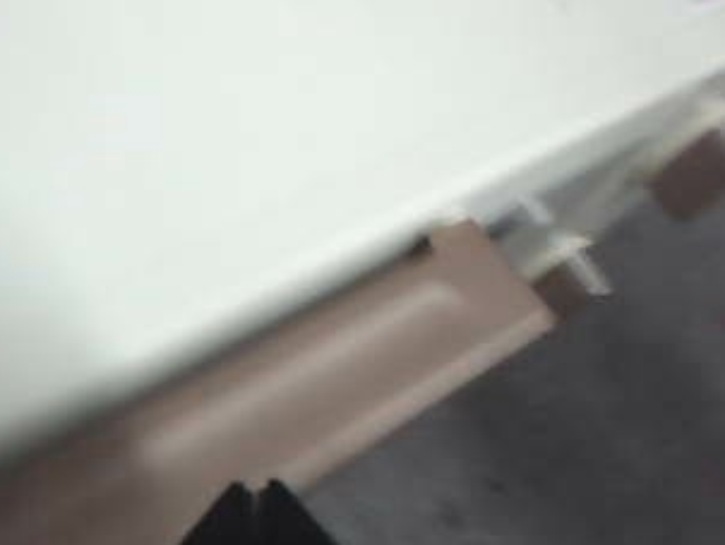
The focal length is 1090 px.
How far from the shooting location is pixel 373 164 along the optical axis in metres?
0.191

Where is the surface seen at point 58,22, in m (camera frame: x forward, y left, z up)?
(0.178, 0.051, 0.042)

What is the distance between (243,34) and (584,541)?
294 mm

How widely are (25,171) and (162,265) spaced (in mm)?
25

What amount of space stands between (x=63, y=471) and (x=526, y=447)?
0.301m

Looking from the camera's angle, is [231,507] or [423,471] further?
[423,471]

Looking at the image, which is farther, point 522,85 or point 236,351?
point 522,85

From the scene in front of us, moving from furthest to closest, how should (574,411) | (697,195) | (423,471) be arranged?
(574,411) > (423,471) > (697,195)

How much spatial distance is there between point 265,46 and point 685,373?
346 mm

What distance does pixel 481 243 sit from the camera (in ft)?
0.702

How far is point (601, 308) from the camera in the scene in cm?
49.1

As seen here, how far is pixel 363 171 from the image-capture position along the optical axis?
0.189m

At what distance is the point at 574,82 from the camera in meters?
0.223

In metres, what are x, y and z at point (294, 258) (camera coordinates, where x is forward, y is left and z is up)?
(0.176, 0.011, 0.002)

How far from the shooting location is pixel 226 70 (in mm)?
187

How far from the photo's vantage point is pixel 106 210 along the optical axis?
16.3 centimetres

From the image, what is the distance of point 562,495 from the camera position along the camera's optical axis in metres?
0.433
